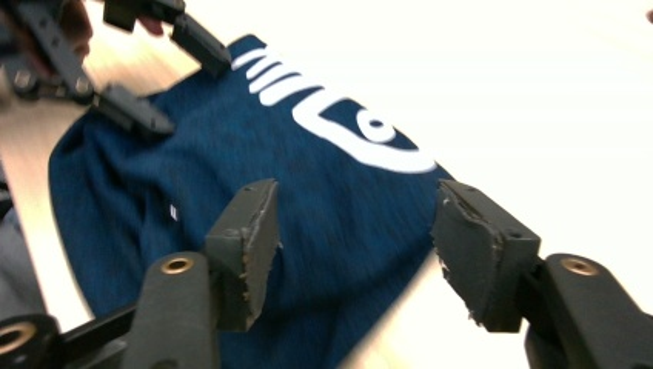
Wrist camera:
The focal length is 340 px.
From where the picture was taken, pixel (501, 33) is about 0.302 m away.
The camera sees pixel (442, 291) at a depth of 0.172 m.
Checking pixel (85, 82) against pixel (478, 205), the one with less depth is pixel (478, 205).
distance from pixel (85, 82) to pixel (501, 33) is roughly 0.324 m
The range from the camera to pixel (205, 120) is 0.219 m.
